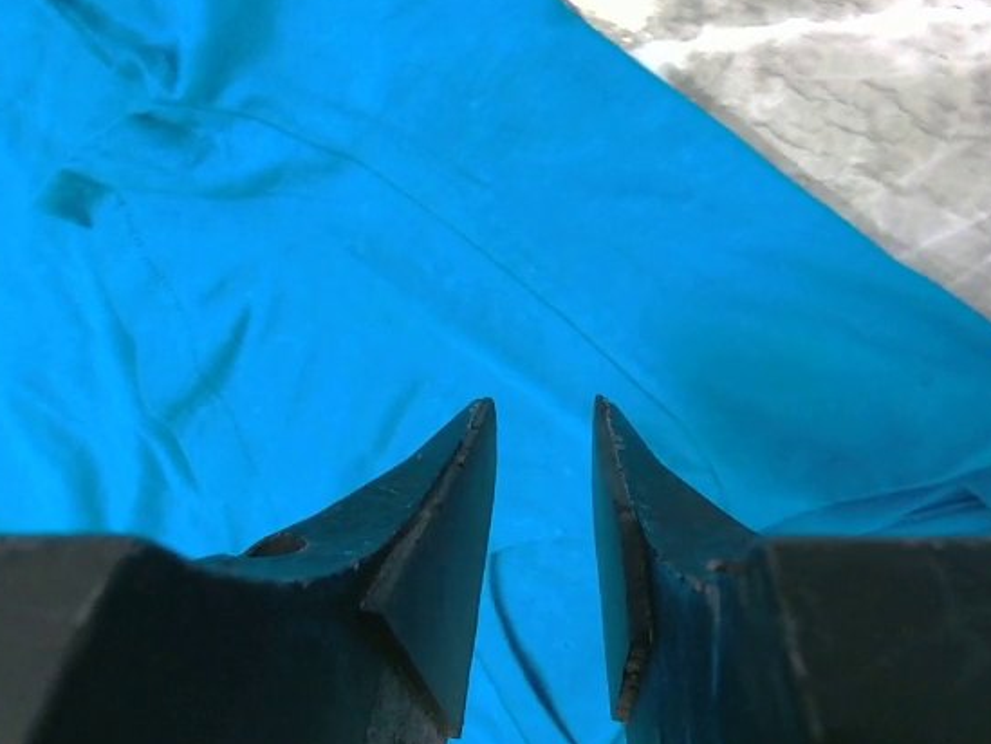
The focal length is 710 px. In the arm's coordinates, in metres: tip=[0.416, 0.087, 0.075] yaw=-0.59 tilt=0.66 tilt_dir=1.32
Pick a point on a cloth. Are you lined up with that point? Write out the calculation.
Cloth: at (338, 226)
Where the gripper would land if it went straight down: (601, 345)
Error right in the picture ≈ -0.082 m
Error up in the picture ≈ 0.032 m
Picture right, in the arm's axes = (cos(yaw), sin(yaw)) = (cos(-0.59), sin(-0.59)) = (0.831, -0.556)
Picture up, in the arm's axes = (-sin(yaw), cos(yaw)) = (0.556, 0.831)
Move = error right × picture right + error up × picture up = -0.082 × (0.831, -0.556) + 0.032 × (0.556, 0.831) = (-0.050, 0.072) m
Goal = tip + move = (0.416, 0.087) + (-0.050, 0.072) = (0.366, 0.159) m
Distance to move = √((-0.050)² + 0.072²) = 0.088 m
Lined up (within 0.02 m)? 0.088 ≥ 0.02, so no
